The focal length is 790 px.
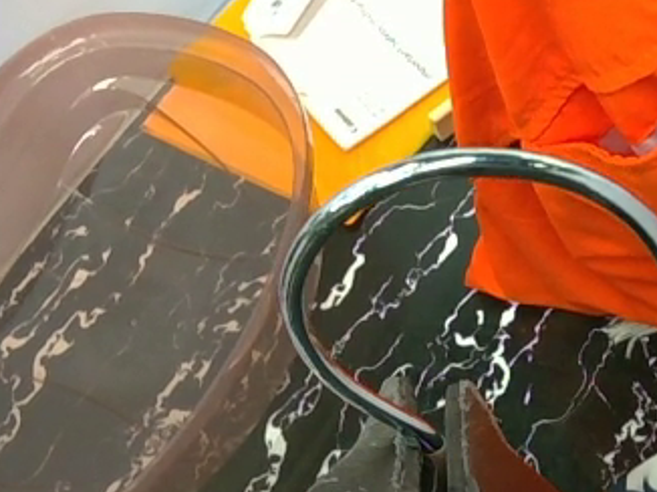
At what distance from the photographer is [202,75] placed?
2.202 feet

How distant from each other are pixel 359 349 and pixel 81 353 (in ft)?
0.768

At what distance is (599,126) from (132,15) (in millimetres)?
492

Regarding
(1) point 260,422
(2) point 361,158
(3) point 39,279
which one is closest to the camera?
(1) point 260,422

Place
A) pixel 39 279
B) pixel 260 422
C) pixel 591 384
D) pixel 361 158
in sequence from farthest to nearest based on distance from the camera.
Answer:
1. pixel 39 279
2. pixel 361 158
3. pixel 260 422
4. pixel 591 384

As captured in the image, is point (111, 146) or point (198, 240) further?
point (111, 146)

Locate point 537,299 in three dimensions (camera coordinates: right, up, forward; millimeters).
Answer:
(141, -36, 520)

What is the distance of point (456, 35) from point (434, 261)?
1.024 feet

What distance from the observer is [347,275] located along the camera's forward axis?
1.999ft

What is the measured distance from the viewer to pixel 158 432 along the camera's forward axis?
1.964ft

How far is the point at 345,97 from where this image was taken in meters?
0.675

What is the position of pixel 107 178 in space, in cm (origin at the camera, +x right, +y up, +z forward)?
(-19.4, 5.9, 74.5)

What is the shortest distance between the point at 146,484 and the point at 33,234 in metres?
0.353

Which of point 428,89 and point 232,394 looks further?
point 428,89

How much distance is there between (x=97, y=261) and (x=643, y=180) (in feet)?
1.776

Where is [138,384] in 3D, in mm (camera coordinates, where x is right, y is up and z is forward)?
(-144, -107, 625)

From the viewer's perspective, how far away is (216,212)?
68.2cm

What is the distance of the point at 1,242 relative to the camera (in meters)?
0.720

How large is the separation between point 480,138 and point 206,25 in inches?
12.96

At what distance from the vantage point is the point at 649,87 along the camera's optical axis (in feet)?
0.755

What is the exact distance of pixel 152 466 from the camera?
44.9 centimetres

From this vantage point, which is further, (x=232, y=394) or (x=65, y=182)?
(x=65, y=182)

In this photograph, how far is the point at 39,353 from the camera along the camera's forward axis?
674mm
